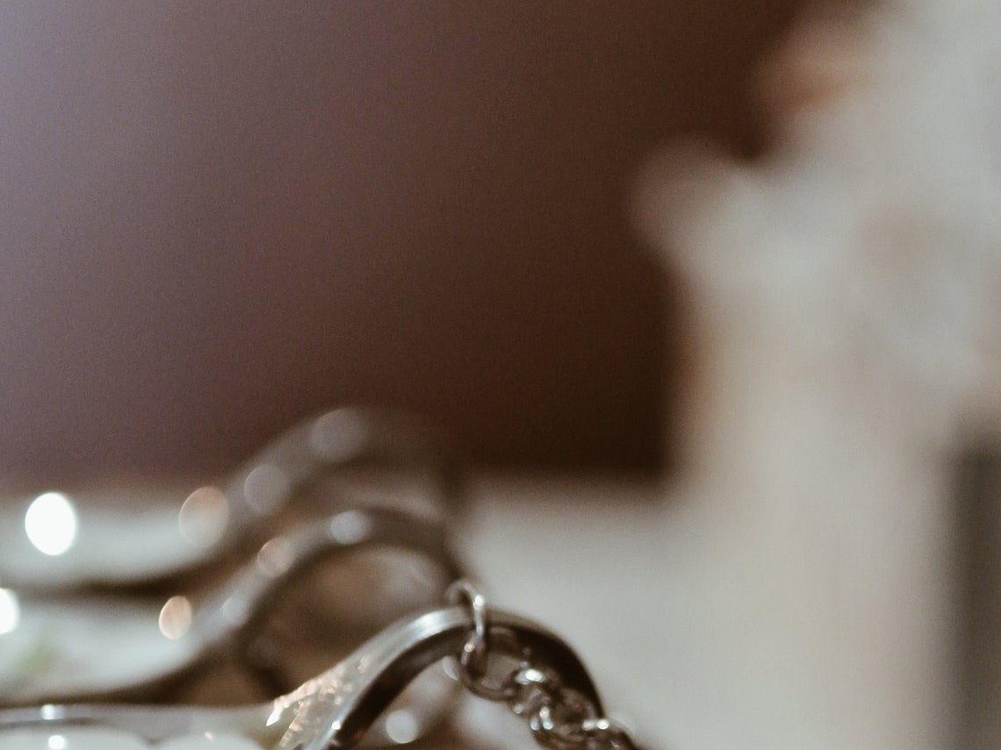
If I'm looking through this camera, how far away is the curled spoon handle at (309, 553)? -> 9.2 inches
